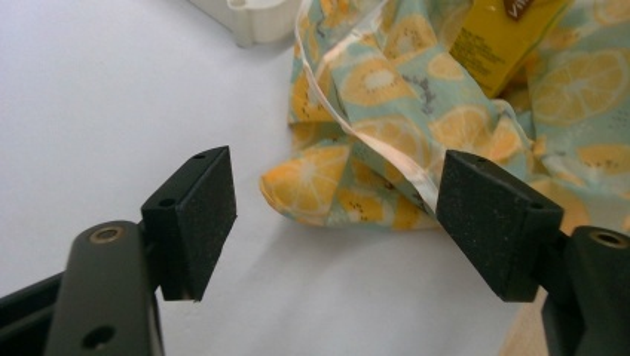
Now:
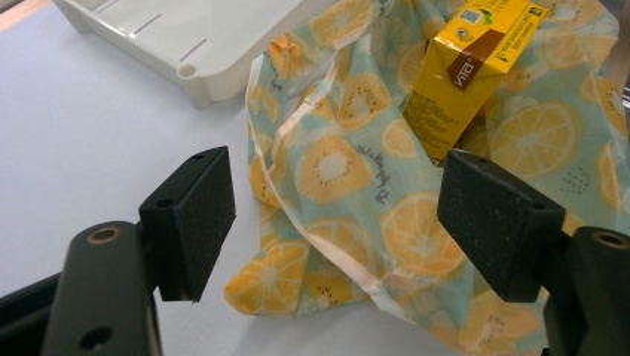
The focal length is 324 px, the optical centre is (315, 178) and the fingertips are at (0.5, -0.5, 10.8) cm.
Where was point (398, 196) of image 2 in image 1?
[445, 109]
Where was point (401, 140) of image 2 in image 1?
[449, 66]
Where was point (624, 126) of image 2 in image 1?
out of view
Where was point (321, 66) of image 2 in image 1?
[367, 15]
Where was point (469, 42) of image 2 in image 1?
out of view
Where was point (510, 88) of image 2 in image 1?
[556, 47]
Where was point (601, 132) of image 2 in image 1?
out of view
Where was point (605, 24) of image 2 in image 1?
out of view
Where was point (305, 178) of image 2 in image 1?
[351, 89]
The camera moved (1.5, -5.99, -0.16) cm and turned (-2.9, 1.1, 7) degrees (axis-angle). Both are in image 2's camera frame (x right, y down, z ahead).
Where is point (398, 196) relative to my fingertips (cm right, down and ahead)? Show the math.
Same point in image 1: (445, 109)
Lens distortion: small
Without the rotation = (445, 109) rotated by (2.9, -1.1, -7) degrees = (429, 77)
Parallax in y = 77 - 196 = -119 px
Pixels from centre = 77 - 178 = -101 px
Depth = (focal length * move down - pixels from centre * move ahead) / parallax = (324 * (-5.99) - (-101) * (-0.16)) / (-119) = (-1940.76 - 16.16) / (-119) = -1956.92 / (-119) = 16.4 cm
Right of the camera = (x - centre x) * depth / focal length = (398 - 315) * 16.4 / 324 = 4.2 cm
Down from the camera = (y - centre y) * depth / focal length = (196 - 178) * 16.4 / 324 = 0.9 cm
Offset = (right, down, depth) - fingertips = (4.2, 0.9, 16.4) - (0.5, -0.5, 10.8) = (3.7, 1.4, 5.6) cm
Would closing now pinch that exact spot? no
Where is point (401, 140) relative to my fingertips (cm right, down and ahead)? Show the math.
Same point in image 1: (449, 66)
Lens distortion: small
Without the rotation = (449, 66) rotated by (2.9, -1.1, -7) degrees = (429, 33)
Parallax in y = 33 - 140 = -107 px
Pixels from centre = 33 - 178 = -145 px
Depth = (focal length * move down - pixels from centre * move ahead) / parallax = (324 * (-5.99) - (-145) * (-0.16)) / (-107) = (-1940.76 - 23.2) / (-107) = -1963.96 / (-107) = 18.4 cm
Right of the camera = (x - centre x) * depth / focal length = (401 - 315) * 18.4 / 324 = 4.9 cm
Down from the camera = (y - centre y) * depth / focal length = (140 - 178) * 18.4 / 324 = -2.2 cm
Offset = (right, down, depth) - fingertips = (4.9, -2.2, 18.4) - (0.5, -0.5, 10.8) = (4.4, -1.7, 7.6) cm
Would closing now pinch that exact spot? no
